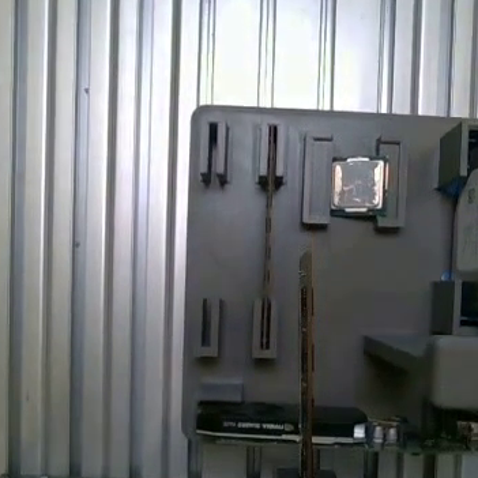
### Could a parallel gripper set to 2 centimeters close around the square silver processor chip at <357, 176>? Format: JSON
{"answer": false}

